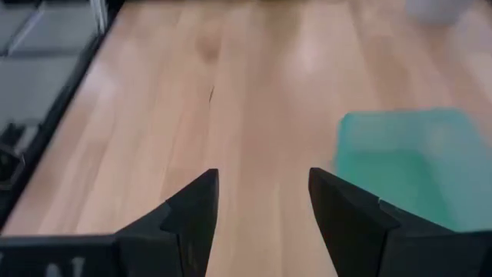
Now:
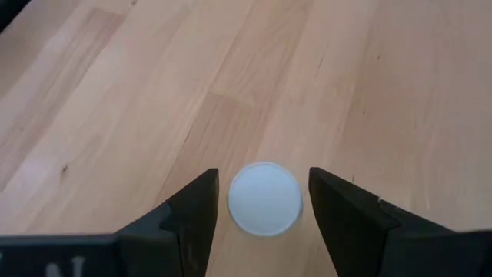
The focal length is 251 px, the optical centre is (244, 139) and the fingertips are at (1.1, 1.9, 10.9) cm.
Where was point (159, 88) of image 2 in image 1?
[140, 176]
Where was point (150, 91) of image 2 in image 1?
[135, 179]
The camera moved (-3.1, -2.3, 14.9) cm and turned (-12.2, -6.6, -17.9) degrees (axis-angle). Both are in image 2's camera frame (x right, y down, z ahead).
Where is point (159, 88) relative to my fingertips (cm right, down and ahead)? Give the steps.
In image 1: (140, 176)
Lens distortion: small
Corrected for the turn = (140, 176) rotated by (12.2, 6.6, 17.9) degrees = (174, 95)
Disparity in x = 174 - 159 = 15 px
Pixels from centre = 174 - 244 = -70 px
Depth = (focal length · move right - pixels from centre · move ahead) / disparity = (251 · (-3.1) - (-70) · 14.9) / 15 = (-778.1 - (-1043)) / 15 = 264.9 / 15 = 17.7 cm
Right of the camera = (x - centre x) · depth / focal length = (159 - 244) · 17.7 / 251 = -6.0 cm
Down from the camera = (y - centre y) · depth / focal length = (88 - 139) · 17.7 / 251 = -3.6 cm
Offset = (right, down, depth) - fingertips = (-6.0, -3.6, 17.7) - (1.1, 1.9, 10.9) = (-7.1, -5.5, 6.8) cm
Between the fingers? no
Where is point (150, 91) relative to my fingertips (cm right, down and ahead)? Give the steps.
In image 1: (135, 179)
Lens distortion: small
Corrected for the turn = (135, 179) rotated by (12.2, 6.6, 17.9) degrees = (169, 96)
Disparity in x = 169 - 150 = 19 px
Pixels from centre = 169 - 244 = -75 px
Depth = (focal length · move right - pixels from centre · move ahead) / disparity = (251 · (-3.1) - (-75) · 14.9) / 19 = (-778.1 - (-1117.5)) / 19 = 339.4 / 19 = 17.9 cm
Right of the camera = (x - centre x) · depth / focal length = (150 - 244) · 17.9 / 251 = -6.7 cm
Down from the camera = (y - centre y) · depth / focal length = (91 - 139) · 17.9 / 251 = -3.4 cm
Offset = (right, down, depth) - fingertips = (-6.7, -3.4, 17.9) - (1.1, 1.9, 10.9) = (-7.8, -5.3, 7.0) cm
Between the fingers? no
